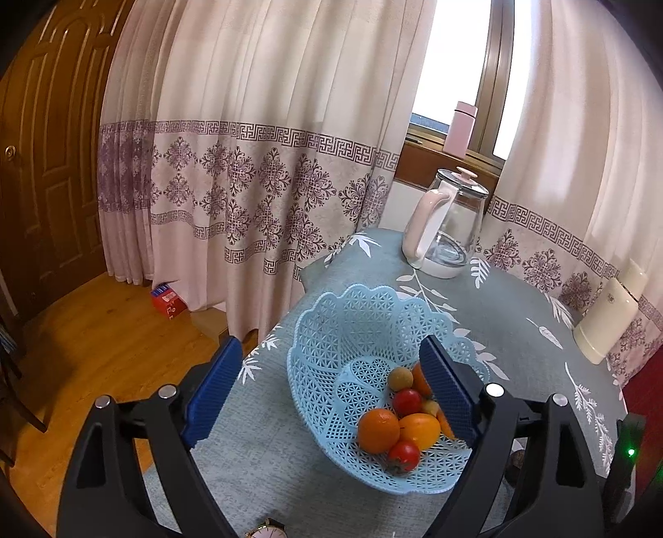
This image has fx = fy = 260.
From the lens, point (485, 124) is about 59.2 cm away.
Straight-line distance, point (333, 439) to point (372, 57): 73.5 cm.
Of point (372, 57) and point (318, 435), the more remote from the camera is point (372, 57).
The camera's distance to point (233, 212) is greater than its distance to point (333, 439) by 56.7 cm.
Looking at point (277, 84) and point (141, 370), what sits nearer the lens is point (277, 84).
The direct distance between point (141, 370) and point (485, 124) works out to 157.8 cm.
